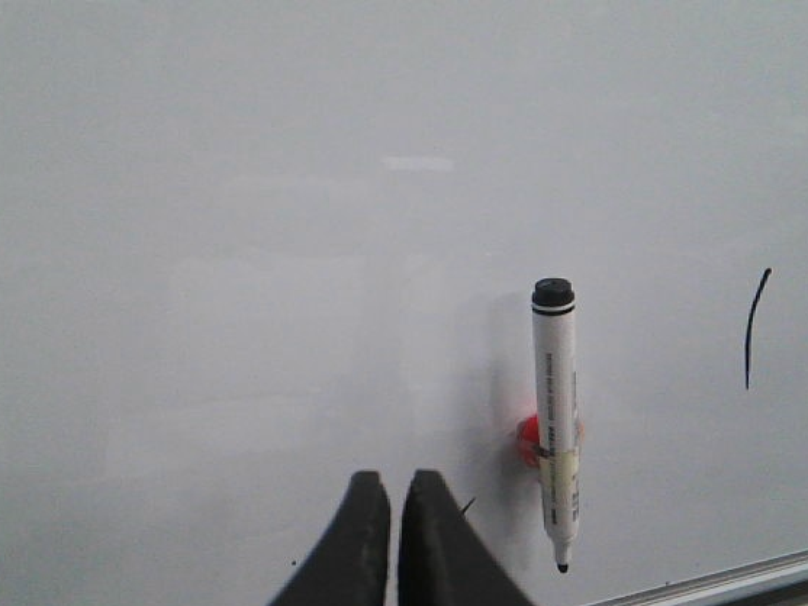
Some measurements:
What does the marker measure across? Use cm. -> 1.5
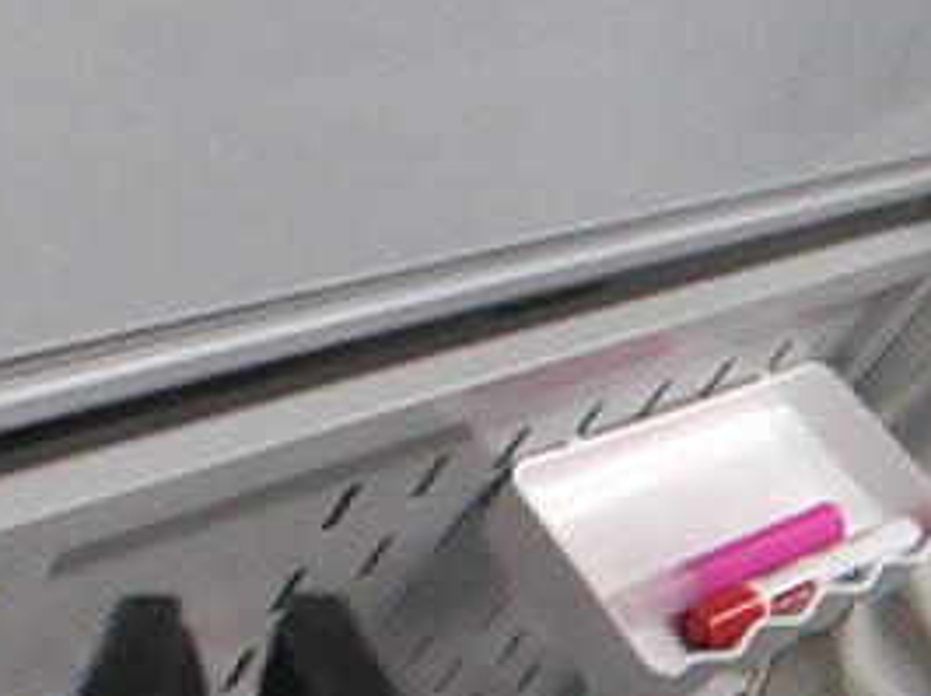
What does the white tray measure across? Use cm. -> 10.0
